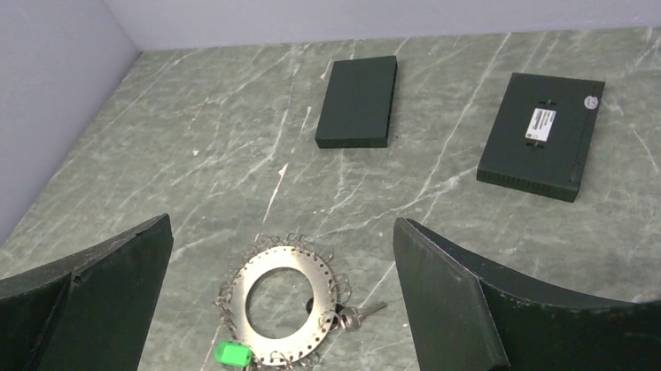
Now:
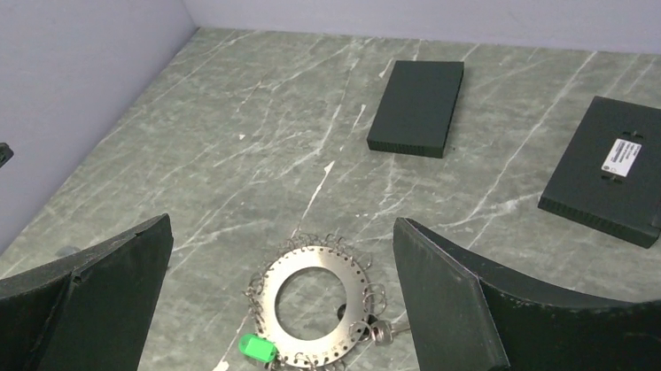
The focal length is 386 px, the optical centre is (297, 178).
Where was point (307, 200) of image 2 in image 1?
[266, 204]
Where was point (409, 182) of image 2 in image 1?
[359, 174]
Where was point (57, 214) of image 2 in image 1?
[14, 257]
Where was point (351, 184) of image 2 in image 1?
[305, 183]
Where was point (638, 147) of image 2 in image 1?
[553, 113]
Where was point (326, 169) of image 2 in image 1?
[280, 172]
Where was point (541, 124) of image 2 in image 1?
[471, 104]
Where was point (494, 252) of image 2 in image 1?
[443, 227]
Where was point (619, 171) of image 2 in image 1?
[540, 137]
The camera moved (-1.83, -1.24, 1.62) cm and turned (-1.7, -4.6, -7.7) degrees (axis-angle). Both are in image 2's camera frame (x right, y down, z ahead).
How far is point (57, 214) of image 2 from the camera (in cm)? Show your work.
In image 1: (14, 257)
Lens distortion: small
Without the rotation = (14, 257) rotated by (1.7, 4.6, 7.7) degrees = (53, 207)
Shift in y = 207 - 214 = -7 px, too small to triangulate
Depth ~ 69.1 cm
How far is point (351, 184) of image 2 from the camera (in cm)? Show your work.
In image 1: (305, 183)
Lens distortion: small
Without the rotation = (305, 183) rotated by (1.7, 4.6, 7.7) degrees = (336, 175)
Shift in x = 336 - 351 = -15 px
Pixels from centre = 336 - 297 = 39 px
Depth = (focal length * move right - pixels from centre * move ahead) / shift = (386 * (-1.83) - 39 * 1.62) / (-15) = (-706.38 - 63.18) / (-15) = -769.56 / (-15) = 51.3 cm
